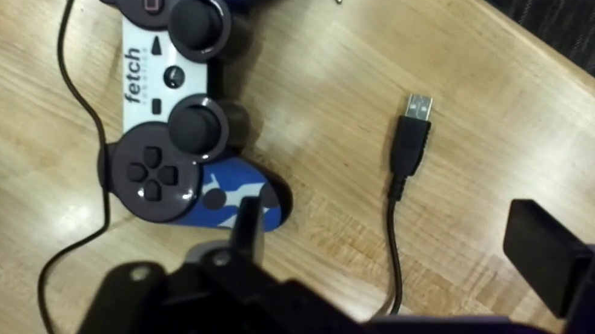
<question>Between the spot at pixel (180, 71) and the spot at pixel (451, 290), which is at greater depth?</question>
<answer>The spot at pixel (451, 290)</answer>
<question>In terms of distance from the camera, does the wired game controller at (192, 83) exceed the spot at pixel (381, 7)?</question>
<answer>Nope</answer>
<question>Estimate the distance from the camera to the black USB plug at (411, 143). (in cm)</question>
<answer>Approx. 23.1cm</answer>
